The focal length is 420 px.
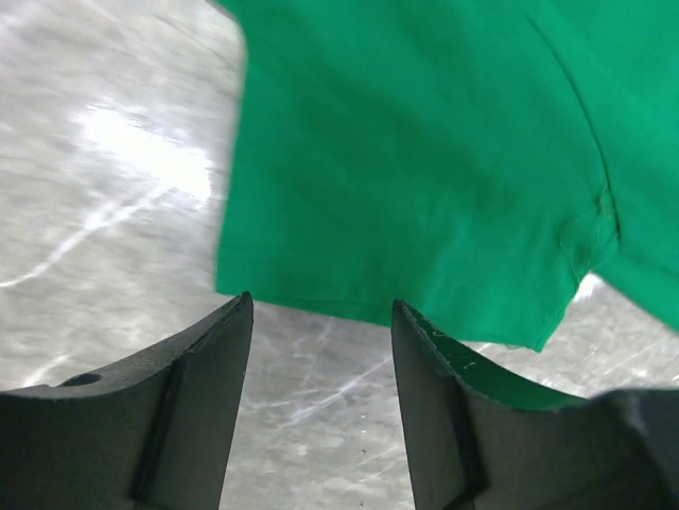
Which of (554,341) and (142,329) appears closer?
(142,329)

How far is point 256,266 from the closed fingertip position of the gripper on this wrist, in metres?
0.042

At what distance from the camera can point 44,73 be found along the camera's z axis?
0.142 meters

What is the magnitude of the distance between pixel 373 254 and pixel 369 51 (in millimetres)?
80

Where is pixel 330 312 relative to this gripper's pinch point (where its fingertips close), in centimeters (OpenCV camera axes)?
(0.2, 0.8, 4.4)

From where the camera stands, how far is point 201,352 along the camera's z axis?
0.095 m

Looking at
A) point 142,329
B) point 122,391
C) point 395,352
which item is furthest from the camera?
point 142,329

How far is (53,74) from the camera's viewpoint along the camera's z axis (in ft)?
0.468

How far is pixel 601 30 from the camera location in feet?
0.513

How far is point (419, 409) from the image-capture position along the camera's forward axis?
9.8 cm

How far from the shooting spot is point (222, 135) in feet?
0.517

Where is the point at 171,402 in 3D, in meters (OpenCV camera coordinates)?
(-0.032, 0.028, 0.079)

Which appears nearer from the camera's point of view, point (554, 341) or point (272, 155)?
point (272, 155)

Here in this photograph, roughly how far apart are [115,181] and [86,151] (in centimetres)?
1.4

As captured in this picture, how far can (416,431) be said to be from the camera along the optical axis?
10.3 cm

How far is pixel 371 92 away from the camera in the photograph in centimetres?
15.4

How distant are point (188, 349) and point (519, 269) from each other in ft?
0.519

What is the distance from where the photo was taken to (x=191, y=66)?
0.147 metres

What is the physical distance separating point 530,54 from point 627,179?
0.076m

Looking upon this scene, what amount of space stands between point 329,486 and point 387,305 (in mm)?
122

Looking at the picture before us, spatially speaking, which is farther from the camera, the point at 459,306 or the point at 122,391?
the point at 459,306

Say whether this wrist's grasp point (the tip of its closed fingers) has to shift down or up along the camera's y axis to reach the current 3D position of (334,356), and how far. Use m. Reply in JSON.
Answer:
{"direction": "down", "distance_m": 0.031}

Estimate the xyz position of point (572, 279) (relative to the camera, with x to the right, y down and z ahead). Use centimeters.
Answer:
(11.5, 1.1, 20.3)

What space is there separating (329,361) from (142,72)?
14.6 cm

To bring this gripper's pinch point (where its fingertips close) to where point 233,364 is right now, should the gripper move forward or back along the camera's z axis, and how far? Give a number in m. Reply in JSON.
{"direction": "back", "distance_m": 0.025}

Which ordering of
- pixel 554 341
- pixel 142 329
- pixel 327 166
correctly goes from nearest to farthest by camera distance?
1. pixel 327 166
2. pixel 142 329
3. pixel 554 341

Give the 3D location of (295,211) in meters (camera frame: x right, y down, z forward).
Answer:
(-0.017, -0.019, 0.169)
